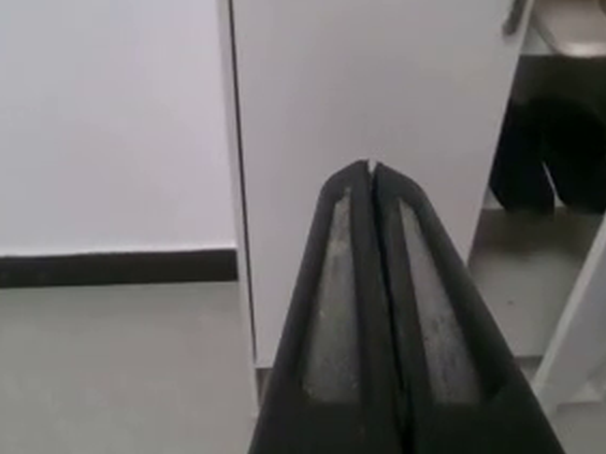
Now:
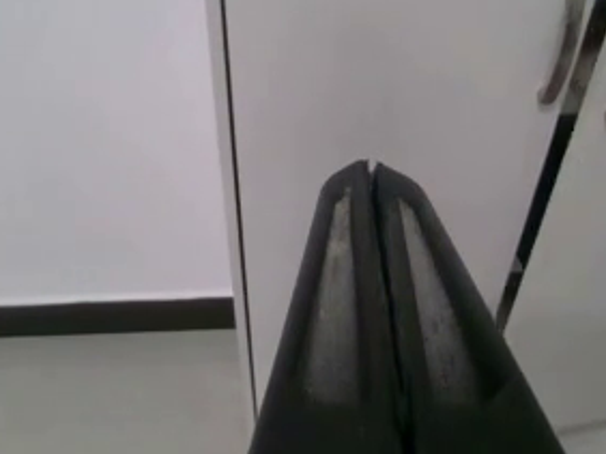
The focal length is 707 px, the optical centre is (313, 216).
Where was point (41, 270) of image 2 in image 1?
[56, 221]
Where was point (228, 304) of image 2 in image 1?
[231, 256]
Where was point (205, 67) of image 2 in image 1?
[209, 24]
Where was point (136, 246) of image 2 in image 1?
[144, 197]
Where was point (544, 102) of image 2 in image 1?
[507, 33]
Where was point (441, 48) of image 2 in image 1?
out of view
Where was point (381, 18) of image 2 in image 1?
out of view
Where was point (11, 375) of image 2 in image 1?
[27, 321]
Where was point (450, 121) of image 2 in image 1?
[425, 51]
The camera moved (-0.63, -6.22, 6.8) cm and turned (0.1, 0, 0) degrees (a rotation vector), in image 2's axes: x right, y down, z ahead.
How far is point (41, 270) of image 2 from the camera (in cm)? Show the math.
Match in image 1: (56, 221)
Lens distortion: small
Corrected for the turn = (56, 221) rotated by (-0.1, 0, 0) degrees = (56, 222)
Parallax in y = 222 - 270 = -48 px
Pixels from centre = 222 - 216 = 6 px
Depth = (focal length · move down - pixels from centre · move ahead) / parallax = (707 · (-6.22) - 6 · 6.8) / (-48) = (-4397.54 - 40.8) / (-48) = -4438.34 / (-48) = 92.5 cm
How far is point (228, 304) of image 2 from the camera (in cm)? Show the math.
Match in image 1: (231, 256)
Lens distortion: small
Corrected for the turn = (231, 256) rotated by (-0.1, 0, 0) degrees = (231, 257)
Parallax in y = 257 - 304 = -47 px
Pixels from centre = 257 - 216 = 41 px
Depth = (focal length · move down - pixels from centre · move ahead) / parallax = (707 · (-6.22) - 41 · 6.8) / (-47) = (-4397.54 - 278.8) / (-47) = -4676.34 / (-47) = 99.5 cm
